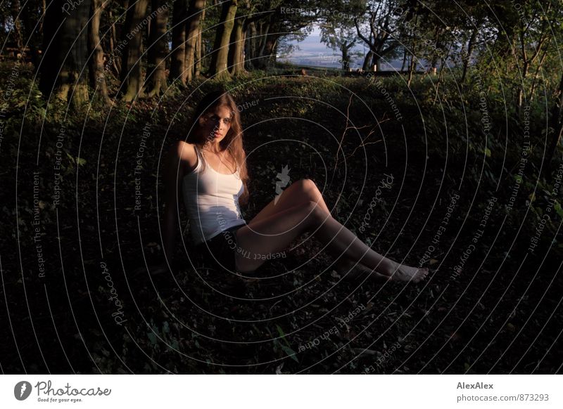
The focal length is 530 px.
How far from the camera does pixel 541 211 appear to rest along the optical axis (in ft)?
18.0

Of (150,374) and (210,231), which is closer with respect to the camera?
(150,374)

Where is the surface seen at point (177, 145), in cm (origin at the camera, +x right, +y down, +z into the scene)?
(-76, -43, 391)

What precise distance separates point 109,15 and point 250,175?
36.5ft

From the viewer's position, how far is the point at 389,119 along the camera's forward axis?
9.95 metres

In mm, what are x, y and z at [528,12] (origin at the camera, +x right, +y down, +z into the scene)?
(3994, -3117, 8656)

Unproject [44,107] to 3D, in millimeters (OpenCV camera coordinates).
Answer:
(-3329, -1360, 7516)

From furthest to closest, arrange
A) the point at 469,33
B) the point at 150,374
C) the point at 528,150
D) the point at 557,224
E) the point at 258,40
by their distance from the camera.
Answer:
the point at 258,40 → the point at 469,33 → the point at 528,150 → the point at 557,224 → the point at 150,374

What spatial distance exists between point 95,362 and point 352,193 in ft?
13.2

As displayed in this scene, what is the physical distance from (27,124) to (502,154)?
639 centimetres

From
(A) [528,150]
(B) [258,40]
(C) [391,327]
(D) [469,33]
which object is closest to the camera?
(C) [391,327]

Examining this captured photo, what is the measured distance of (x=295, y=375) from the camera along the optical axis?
10.2ft

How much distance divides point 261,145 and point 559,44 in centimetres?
657

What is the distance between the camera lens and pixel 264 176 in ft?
22.4

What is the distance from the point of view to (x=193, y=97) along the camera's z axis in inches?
460

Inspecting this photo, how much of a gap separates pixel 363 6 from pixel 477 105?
757 cm

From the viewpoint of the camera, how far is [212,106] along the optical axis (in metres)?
3.96

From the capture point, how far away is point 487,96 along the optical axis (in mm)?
10133

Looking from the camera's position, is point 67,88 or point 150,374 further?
point 67,88

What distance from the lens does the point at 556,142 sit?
19.8 feet

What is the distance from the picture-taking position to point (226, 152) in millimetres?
4230

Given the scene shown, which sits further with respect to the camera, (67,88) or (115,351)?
(67,88)

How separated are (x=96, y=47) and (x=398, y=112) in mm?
5691
